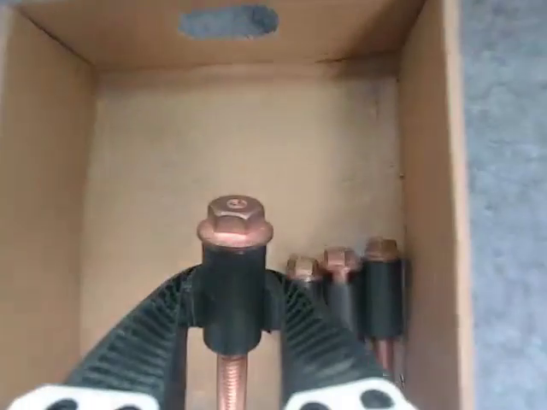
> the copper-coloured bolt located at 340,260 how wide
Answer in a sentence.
My estimate is 1.7 cm.
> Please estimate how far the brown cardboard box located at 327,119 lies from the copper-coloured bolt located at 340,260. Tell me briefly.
Approximately 7.9 cm.
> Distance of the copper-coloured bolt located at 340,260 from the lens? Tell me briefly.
Roughly 18.4 cm.
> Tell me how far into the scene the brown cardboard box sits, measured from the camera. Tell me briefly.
21.2 cm, roughly.
